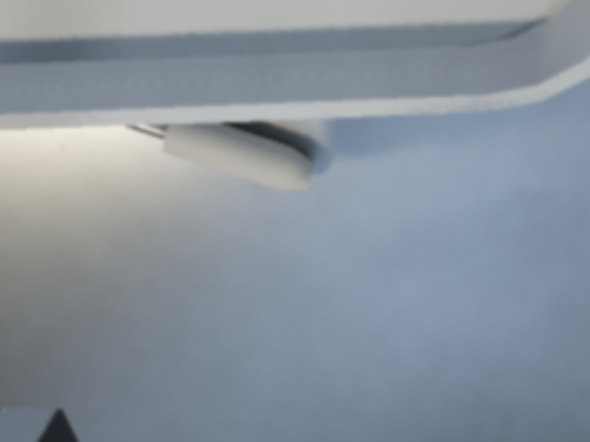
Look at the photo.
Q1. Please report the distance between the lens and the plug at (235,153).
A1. 16.6 cm

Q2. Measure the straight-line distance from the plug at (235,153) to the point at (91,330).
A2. 9.5 cm

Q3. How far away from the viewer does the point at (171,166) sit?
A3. 18.4 cm

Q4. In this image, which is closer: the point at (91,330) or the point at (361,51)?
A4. the point at (361,51)

